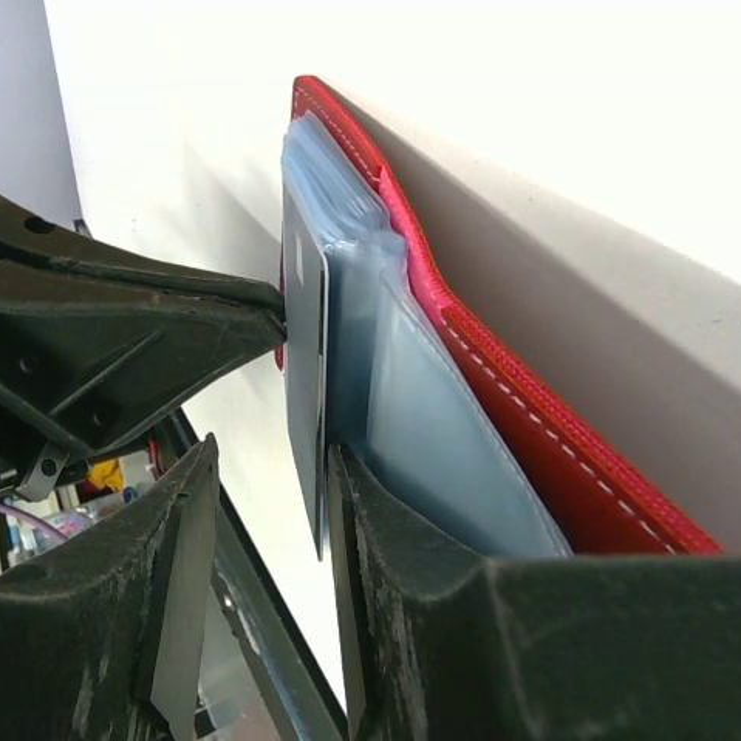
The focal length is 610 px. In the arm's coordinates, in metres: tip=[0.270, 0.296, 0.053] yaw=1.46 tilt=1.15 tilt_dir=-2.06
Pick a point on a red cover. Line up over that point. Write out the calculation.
Red cover: at (607, 508)
Where the gripper would land: (309, 442)
Gap right in the picture ≈ 0.074 m
Gap up in the picture ≈ 0.035 m (as if seen from straight overhead; perspective puts the point's pixel below the landing spot)
Picture right, in the arm's axes = (cos(yaw), sin(yaw)) = (cos(1.46), sin(1.46)) = (0.111, 0.994)
Picture up, in the arm's axes = (-sin(yaw), cos(yaw)) = (-0.994, 0.111)
Move = gap right × picture right + gap up × picture up = 0.074 × (0.111, 0.994) + 0.035 × (-0.994, 0.111) = (-0.027, 0.077) m
Goal = tip + move = (0.270, 0.296) + (-0.027, 0.077) = (0.243, 0.373) m
Length of the move = √((-0.027)² + 0.077²) = 0.082 m
Lined up to begin with (within 0.02 m)? 0.082 ≥ 0.02, so no
